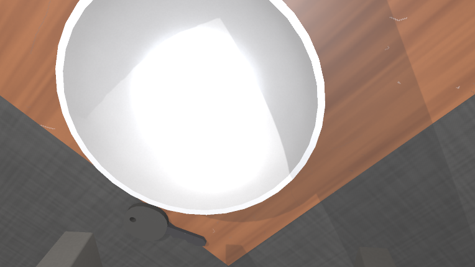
In the left-right direction, the bowl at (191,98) is displaced from the claw by twenty-five millimetres to the left.
Lining my fingers up with the point at (201,239) takes a sideways move of twenty-eight millimetres to the left.
Along the gripper's pointing direction, the bowl lies ahead of the fingertips by seventy-seven millimetres.
